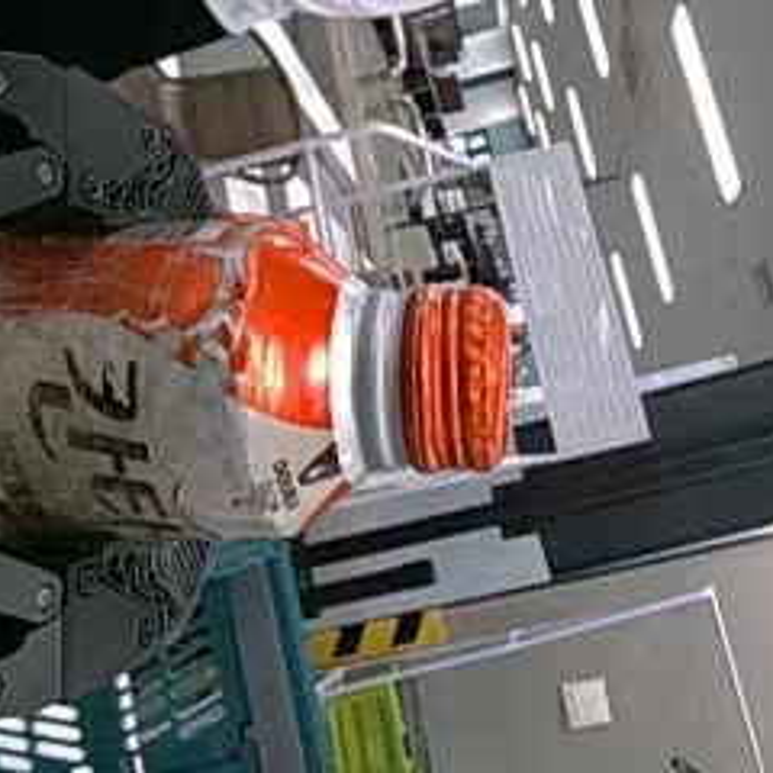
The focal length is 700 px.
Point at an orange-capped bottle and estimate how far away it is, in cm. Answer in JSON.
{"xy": [162, 378], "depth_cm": 12.5}
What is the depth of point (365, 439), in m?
0.141
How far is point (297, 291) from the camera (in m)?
0.132
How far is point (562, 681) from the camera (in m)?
2.084
